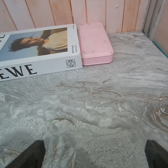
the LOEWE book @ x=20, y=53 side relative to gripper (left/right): left
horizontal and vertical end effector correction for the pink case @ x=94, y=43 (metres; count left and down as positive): [0.007, -0.042]
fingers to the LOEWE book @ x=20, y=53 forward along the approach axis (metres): 0.213
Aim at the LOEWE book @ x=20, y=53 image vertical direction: up
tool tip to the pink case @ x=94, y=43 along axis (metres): 0.258
